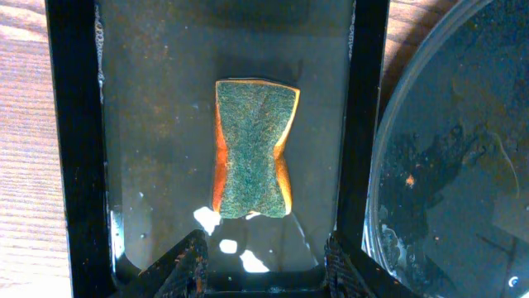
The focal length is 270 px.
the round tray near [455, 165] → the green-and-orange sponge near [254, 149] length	16.6 cm
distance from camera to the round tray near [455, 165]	21.4 cm
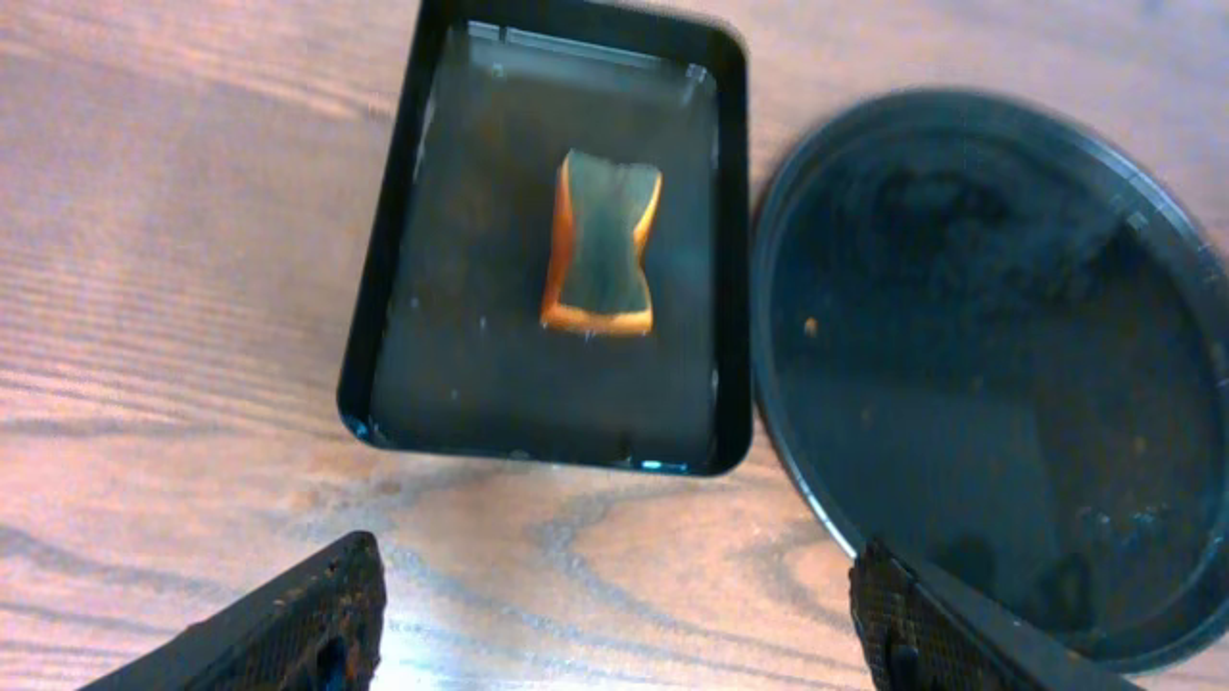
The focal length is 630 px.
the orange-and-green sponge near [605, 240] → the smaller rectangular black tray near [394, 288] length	11.0 cm
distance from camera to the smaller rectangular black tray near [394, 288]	31.5 cm
